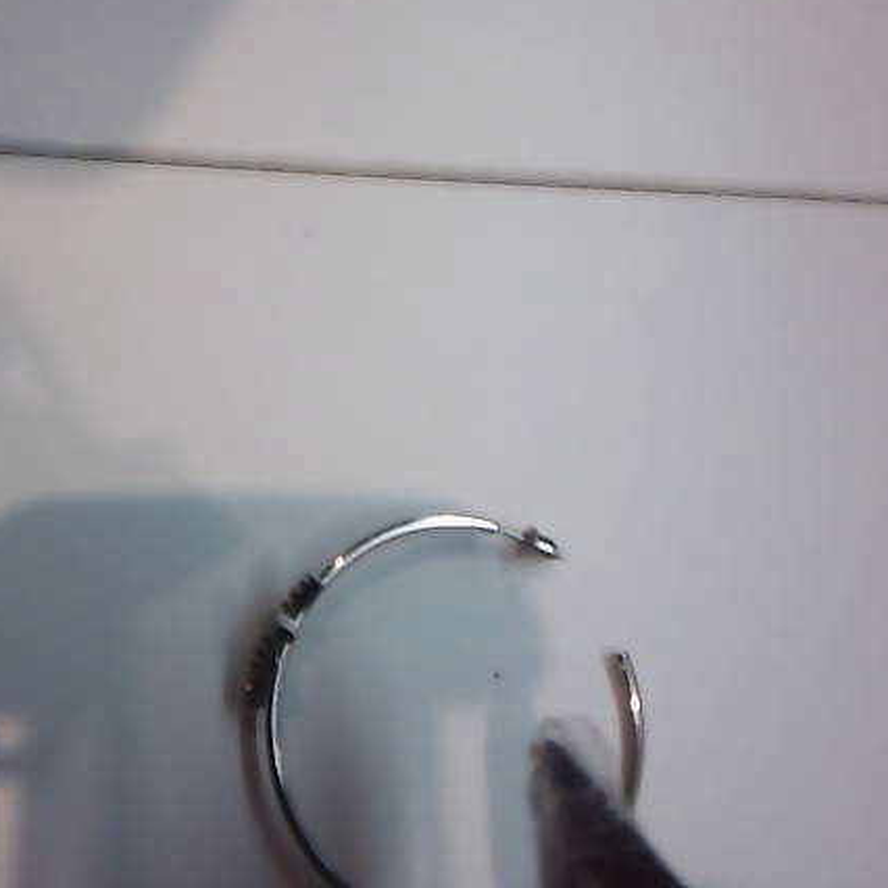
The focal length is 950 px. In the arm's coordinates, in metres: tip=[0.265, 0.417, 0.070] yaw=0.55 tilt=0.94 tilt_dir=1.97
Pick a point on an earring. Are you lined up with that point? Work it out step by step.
Earring: pixel (374, 688)
Going straight down, the gripper lands at: (218, 754)
Error right in the image ≈ 0.020 m
Error up in the image ≈ 0.009 m
Image right, in the arm's axes = (cos(yaw), sin(yaw)) = (cos(0.55), sin(0.55)) = (0.853, 0.523)
Image up, in the arm's axes = (-sin(yaw), cos(yaw)) = (-0.523, 0.853)
Move = error right × image right + error up × image up = 0.020 × (0.853, 0.523) + 0.009 × (-0.523, 0.853) = (0.012, 0.018) m
Target = tip + move = (0.265, 0.417) + (0.012, 0.018) = (0.277, 0.435) m
Distance to move = √(0.012² + 0.018²) = 0.022 m
Lined up (within 0.02 m)? 0.022 ≥ 0.02, so no
